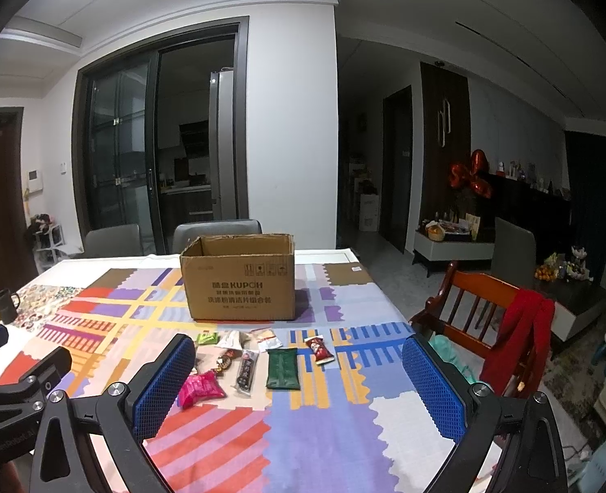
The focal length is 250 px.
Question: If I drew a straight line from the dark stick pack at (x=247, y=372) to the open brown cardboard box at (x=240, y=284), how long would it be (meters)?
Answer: 0.179m.

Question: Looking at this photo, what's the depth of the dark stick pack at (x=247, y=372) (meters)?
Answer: 0.358m.

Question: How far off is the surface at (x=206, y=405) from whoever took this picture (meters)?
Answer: 0.300m.

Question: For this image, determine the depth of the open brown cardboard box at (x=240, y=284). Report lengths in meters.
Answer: 0.482m.

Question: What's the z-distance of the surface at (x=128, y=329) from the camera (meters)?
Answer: 0.451m.

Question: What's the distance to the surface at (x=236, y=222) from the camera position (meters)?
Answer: 0.986m.

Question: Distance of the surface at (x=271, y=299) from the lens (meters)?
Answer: 0.498m.

